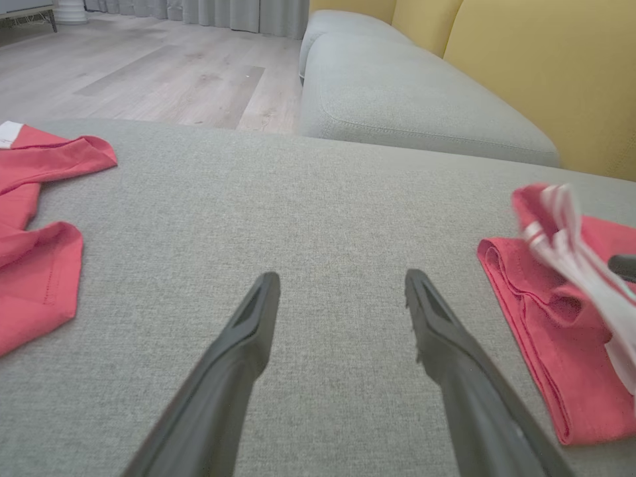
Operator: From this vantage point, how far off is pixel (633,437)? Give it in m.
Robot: roughly 0.160 m
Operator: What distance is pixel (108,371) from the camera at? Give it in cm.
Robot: roughly 16.4 cm
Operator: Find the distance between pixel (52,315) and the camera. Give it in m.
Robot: roughly 0.176 m
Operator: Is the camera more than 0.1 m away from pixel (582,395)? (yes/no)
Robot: yes
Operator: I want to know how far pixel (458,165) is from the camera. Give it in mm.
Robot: roughly 400 mm
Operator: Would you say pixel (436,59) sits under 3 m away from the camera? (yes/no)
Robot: yes
